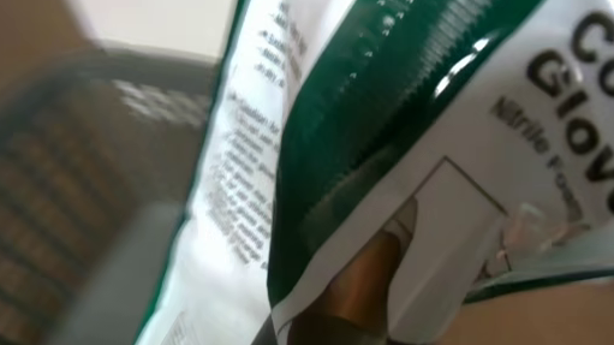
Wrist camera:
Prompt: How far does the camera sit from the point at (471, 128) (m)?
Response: approx. 0.075 m

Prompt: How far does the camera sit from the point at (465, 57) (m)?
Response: approx. 0.074 m

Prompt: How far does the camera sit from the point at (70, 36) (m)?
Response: approx. 0.609 m

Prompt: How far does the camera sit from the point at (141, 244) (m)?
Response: approx. 0.579 m

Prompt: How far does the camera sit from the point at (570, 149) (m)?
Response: approx. 0.071 m

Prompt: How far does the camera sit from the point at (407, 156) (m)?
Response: approx. 0.080 m

